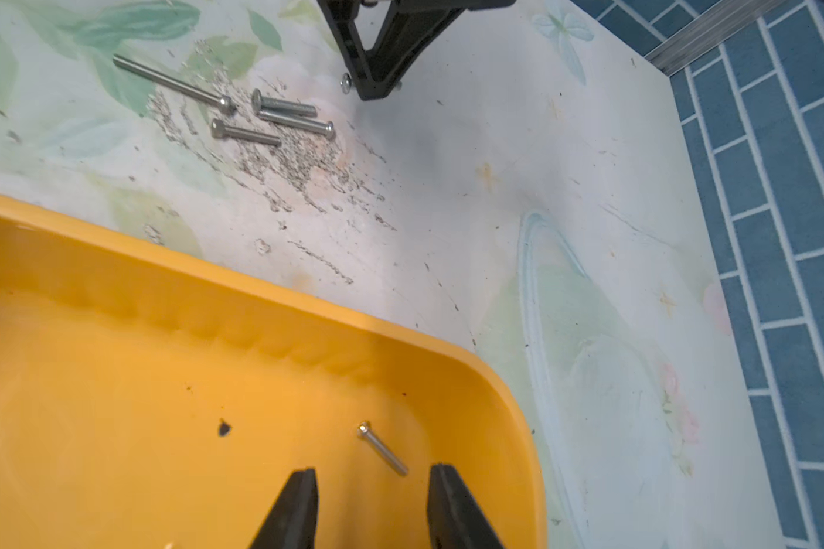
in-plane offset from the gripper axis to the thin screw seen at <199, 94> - Left 9.0 centimeters, up 6.7 centimeters
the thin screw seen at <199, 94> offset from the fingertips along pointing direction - 16.1 centimeters
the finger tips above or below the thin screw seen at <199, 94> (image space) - Below
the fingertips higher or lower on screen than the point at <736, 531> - Higher
